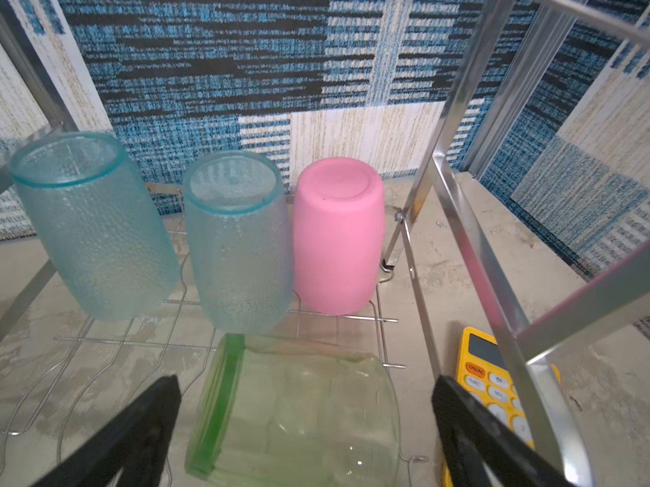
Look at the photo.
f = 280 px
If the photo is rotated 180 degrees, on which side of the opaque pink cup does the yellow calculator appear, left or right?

Left.

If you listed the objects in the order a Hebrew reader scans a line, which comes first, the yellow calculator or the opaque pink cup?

The yellow calculator.

